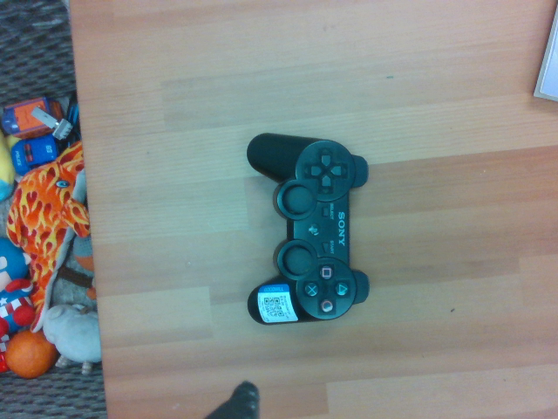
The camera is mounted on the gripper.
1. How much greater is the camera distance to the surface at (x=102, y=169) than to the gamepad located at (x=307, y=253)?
about 65mm
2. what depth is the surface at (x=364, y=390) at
about 410mm
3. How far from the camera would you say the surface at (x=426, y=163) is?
about 407mm
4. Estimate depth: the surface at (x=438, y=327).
about 409mm
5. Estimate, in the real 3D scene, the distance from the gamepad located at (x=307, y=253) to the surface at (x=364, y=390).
about 135mm
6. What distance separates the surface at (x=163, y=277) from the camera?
about 414mm
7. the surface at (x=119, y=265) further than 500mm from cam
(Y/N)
N
